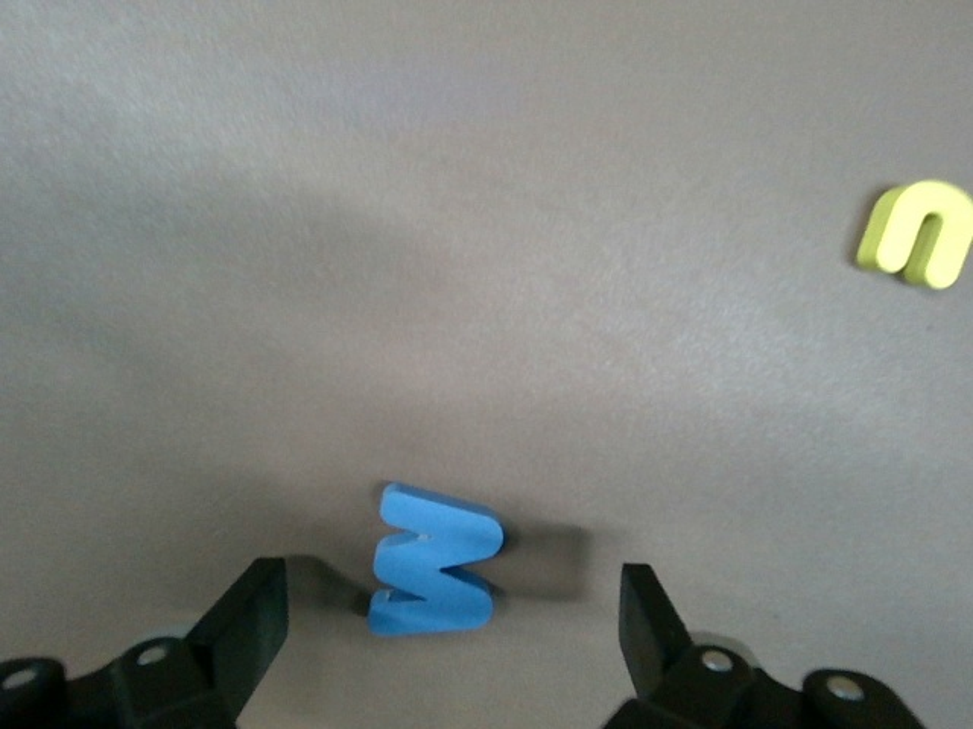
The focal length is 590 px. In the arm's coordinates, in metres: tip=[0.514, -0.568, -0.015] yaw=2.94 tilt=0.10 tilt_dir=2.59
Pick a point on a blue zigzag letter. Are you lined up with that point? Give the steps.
Blue zigzag letter: at (450, 532)
Where the gripper would land: (454, 593)
Gap right in the picture ≈ -0.001 m
Gap up in the picture ≈ 0.023 m
Picture right, in the arm's axes = (cos(yaw), sin(yaw)) = (cos(2.94), sin(2.94)) = (-0.980, 0.200)
Picture up, in the arm's axes = (-sin(yaw), cos(yaw)) = (-0.200, -0.980)
Move = gap right * picture right + gap up * picture up = -0.001 * (-0.980, 0.200) + 0.023 * (-0.200, -0.980) = (-0.004, -0.023) m
Target = tip + move = (0.514, -0.568) + (-0.004, -0.023) = (0.510, -0.591) m
Distance to move = sqrt((-0.004)^2 + (-0.023)^2) = 0.023 m
Lined up (within 0.02 m)? 0.023 >= 0.02, so no
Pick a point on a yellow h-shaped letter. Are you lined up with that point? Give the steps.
Yellow h-shaped letter: at (920, 224)
Where the gripper would land: (454, 593)
Gap right in the picture ≈ 0.123 m
Gap up in the picture ≈ 0.099 m
Picture right, in the arm's axes = (cos(yaw), sin(yaw)) = (cos(2.94), sin(2.94)) = (-0.980, 0.200)
Picture up, in the arm's axes = (-sin(yaw), cos(yaw)) = (-0.200, -0.980)
Move = gap right * picture right + gap up * picture up = 0.123 * (-0.980, 0.200) + 0.099 * (-0.200, -0.980) = (-0.140, -0.072) m
Target = tip + move = (0.514, -0.568) + (-0.140, -0.072) = (0.374, -0.640) m
Distance to move = sqrt((-0.140)^2 + (-0.072)^2) = 0.157 m
Lined up (within 0.02 m)? 0.157 >= 0.02, so no
